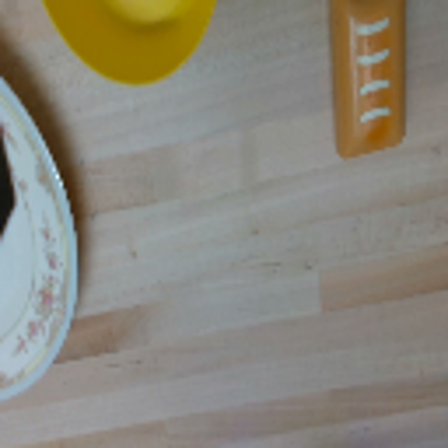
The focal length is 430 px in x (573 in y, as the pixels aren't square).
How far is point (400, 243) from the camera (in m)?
0.380
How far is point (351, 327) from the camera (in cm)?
41.2
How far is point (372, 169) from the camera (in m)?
0.355
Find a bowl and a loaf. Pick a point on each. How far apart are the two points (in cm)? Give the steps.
Bowl: pixel (131, 36), depth ~ 31.2 cm
Loaf: pixel (369, 75), depth ~ 29.9 cm
Difference in the image plane ~ 16.8 cm
Depth difference = 31.2 - 29.9 = 1.3 cm
Distance = sqrt(difference in the image plane**2 + depth difference**2) = sqrt(16.8**2 + 1.3**2) = 16.9 cm
